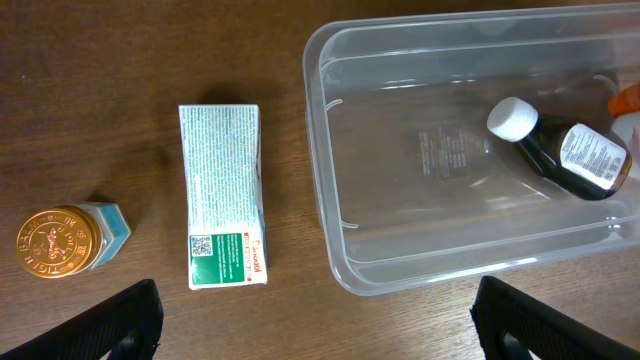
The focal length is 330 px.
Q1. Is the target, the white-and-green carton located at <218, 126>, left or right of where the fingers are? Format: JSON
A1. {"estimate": "left"}

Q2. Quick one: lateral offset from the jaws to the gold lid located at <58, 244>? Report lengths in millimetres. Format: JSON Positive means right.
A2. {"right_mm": -142}

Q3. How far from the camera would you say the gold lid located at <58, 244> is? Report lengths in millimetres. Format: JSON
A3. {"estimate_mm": 175}

